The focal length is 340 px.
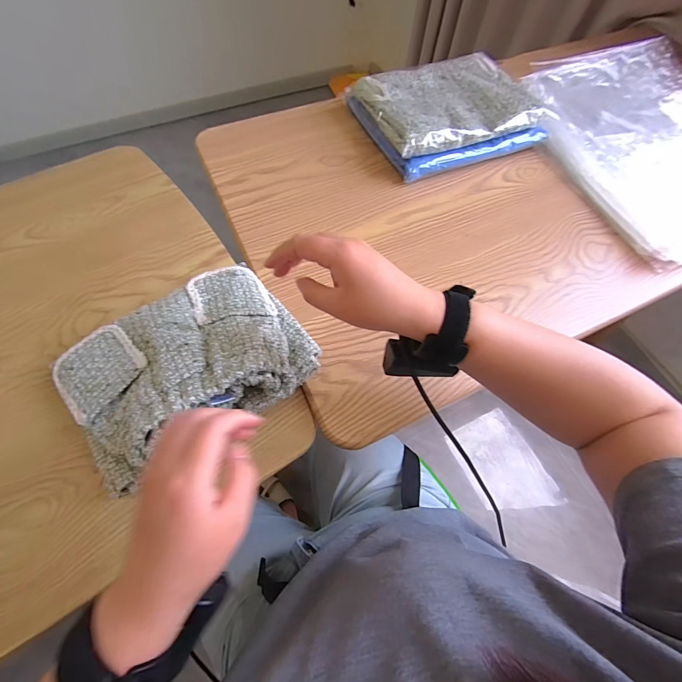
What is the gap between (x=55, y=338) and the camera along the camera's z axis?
0.416 meters

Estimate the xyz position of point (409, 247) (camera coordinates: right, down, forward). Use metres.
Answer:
(0.100, -0.136, 0.493)

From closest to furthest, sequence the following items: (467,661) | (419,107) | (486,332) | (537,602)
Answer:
1. (467,661)
2. (537,602)
3. (486,332)
4. (419,107)

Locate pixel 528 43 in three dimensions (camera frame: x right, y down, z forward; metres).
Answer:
(0.577, -0.913, 1.044)

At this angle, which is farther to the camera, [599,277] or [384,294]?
[599,277]

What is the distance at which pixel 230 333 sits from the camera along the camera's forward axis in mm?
354

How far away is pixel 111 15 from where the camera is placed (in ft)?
5.739

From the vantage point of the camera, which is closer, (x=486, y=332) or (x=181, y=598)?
(x=181, y=598)

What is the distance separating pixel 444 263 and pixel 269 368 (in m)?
0.301

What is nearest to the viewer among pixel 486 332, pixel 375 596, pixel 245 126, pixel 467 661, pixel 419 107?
pixel 467 661

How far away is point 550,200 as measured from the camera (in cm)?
55.1

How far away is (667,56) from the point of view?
62.6cm

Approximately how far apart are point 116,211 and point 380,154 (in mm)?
424

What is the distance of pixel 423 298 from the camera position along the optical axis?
26.5cm

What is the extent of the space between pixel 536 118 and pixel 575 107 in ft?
0.351

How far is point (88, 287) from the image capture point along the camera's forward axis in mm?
454

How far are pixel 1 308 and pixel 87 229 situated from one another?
15.0cm

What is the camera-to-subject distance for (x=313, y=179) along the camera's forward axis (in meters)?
0.553

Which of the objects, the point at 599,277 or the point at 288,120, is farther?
the point at 288,120

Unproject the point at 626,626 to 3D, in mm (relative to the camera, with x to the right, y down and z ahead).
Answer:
(135, 135, 161)

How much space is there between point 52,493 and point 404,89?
0.737m

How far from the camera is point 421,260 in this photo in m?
0.483

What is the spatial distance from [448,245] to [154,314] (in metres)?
0.399
